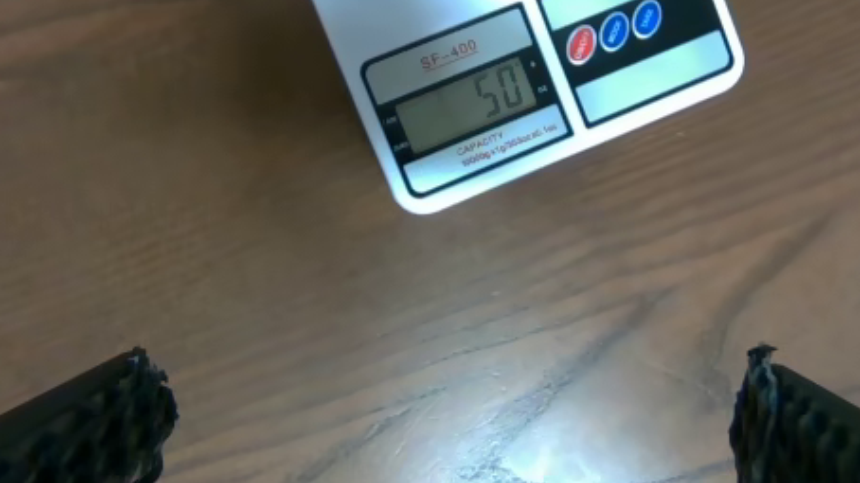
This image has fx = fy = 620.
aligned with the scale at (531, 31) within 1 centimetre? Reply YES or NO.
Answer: NO
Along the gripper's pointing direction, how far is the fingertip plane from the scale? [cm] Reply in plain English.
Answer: Something like 16.7 centimetres.
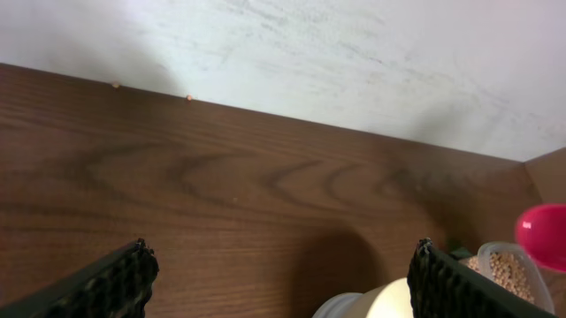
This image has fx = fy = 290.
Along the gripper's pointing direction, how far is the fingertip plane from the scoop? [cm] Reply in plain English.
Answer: Something like 16.1 centimetres.
